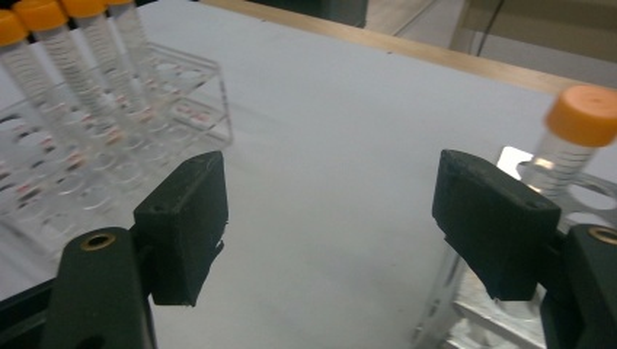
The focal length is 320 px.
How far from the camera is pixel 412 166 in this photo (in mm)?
262

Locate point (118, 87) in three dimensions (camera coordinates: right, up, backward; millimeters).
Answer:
(-129, 59, -213)

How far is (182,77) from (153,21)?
326 millimetres

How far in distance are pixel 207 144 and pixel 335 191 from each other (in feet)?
0.387

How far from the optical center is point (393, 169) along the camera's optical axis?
259 mm

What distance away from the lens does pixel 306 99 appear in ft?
1.076

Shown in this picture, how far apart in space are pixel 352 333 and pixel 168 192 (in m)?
0.139

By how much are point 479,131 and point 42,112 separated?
338 mm

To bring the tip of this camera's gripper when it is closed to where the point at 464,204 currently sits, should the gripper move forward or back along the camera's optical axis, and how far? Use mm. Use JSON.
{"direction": "back", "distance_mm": 25}

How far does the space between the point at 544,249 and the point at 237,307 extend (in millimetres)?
155

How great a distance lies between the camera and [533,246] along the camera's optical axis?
71 mm

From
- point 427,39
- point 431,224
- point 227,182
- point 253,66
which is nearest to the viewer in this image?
point 431,224

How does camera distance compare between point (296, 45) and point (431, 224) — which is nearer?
point (431, 224)

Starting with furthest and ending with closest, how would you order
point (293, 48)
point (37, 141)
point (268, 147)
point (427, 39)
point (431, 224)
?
point (427, 39) > point (293, 48) > point (268, 147) > point (431, 224) > point (37, 141)

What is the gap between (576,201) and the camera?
0.463 feet

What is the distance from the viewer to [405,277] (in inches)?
7.62

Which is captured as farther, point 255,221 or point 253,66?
point 253,66

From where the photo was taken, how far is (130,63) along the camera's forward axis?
23.0 cm

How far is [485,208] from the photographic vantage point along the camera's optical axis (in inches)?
3.15

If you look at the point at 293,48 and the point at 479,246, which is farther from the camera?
the point at 293,48

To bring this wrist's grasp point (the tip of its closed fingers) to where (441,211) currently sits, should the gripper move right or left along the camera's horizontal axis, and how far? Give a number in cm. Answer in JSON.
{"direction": "right", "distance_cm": 3.3}

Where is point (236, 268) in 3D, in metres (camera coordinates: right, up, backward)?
(-0.044, -0.058, -0.196)

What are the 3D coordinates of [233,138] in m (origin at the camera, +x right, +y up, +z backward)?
(-0.065, 0.031, -0.277)

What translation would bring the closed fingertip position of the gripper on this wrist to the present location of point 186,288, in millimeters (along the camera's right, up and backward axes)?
(-36, -19, 42)

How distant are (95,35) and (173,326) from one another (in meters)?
0.187

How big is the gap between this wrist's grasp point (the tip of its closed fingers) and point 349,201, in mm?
125

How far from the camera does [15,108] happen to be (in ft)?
0.629
